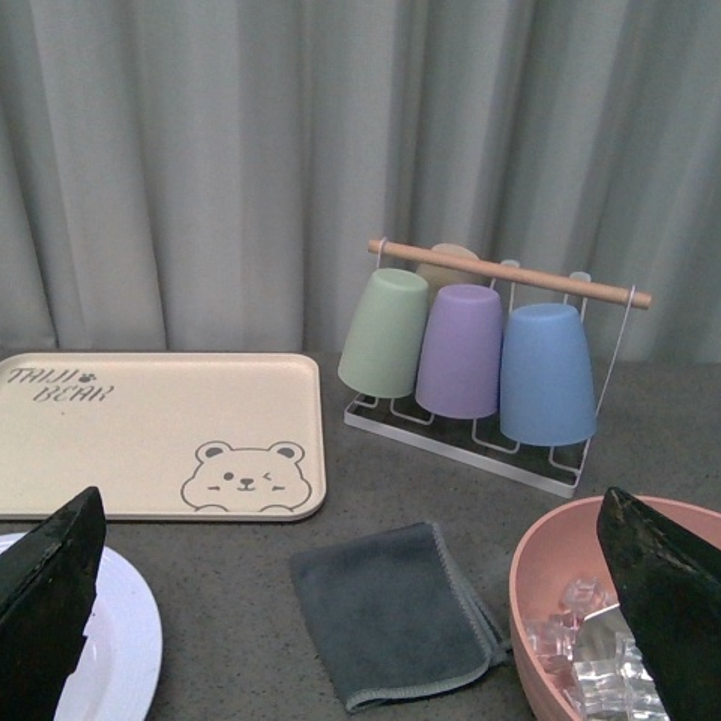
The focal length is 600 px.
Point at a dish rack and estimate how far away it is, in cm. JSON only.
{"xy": [475, 443], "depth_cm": 58.9}
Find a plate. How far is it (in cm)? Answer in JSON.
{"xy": [111, 684], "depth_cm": 35.9}
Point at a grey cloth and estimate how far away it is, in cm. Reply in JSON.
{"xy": [401, 630], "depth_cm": 40.9}
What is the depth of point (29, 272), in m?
0.722
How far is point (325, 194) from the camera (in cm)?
70.3
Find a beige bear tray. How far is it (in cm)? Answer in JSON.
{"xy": [185, 436], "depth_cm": 61.6}
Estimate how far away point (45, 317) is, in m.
0.763
